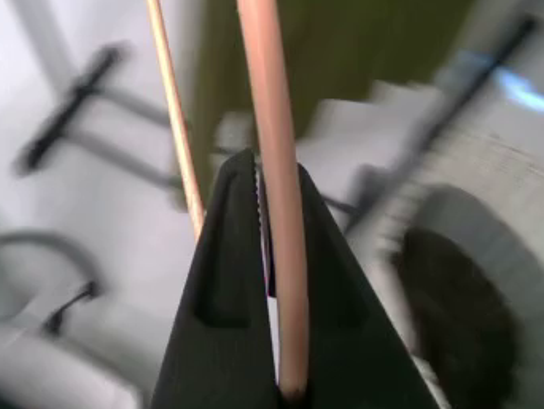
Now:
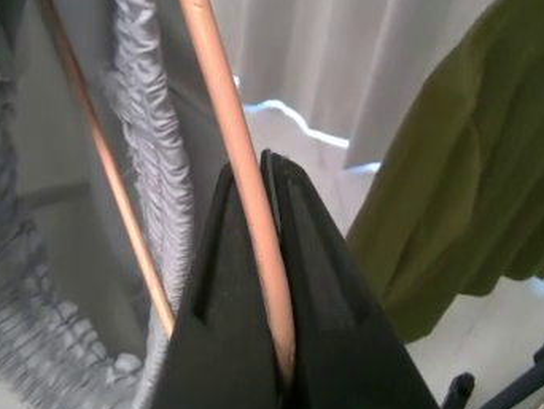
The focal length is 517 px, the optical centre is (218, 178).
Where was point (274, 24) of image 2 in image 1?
out of view
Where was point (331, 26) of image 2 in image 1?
out of view
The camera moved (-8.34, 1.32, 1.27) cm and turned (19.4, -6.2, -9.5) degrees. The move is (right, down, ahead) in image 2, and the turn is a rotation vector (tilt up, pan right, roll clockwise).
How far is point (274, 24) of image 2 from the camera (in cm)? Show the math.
In image 1: out of view, so can't triangulate
Depth ≈ 149.0 cm
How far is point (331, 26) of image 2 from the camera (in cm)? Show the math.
In image 1: out of view, so can't triangulate
Depth ≈ 137.6 cm
